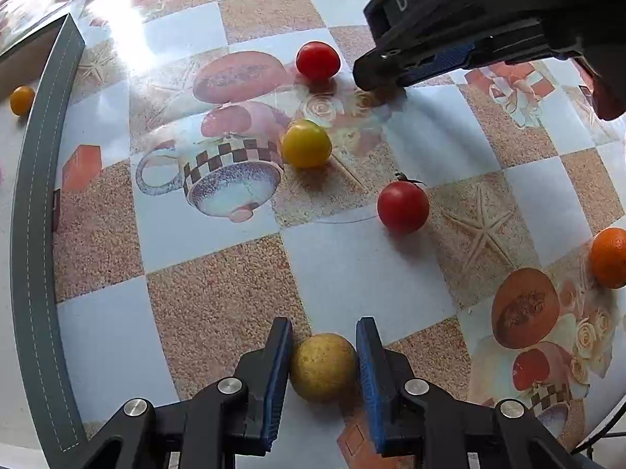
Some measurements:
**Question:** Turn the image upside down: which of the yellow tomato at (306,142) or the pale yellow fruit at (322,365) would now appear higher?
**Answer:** the pale yellow fruit

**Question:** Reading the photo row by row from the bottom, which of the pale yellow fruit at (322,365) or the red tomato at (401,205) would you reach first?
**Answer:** the pale yellow fruit

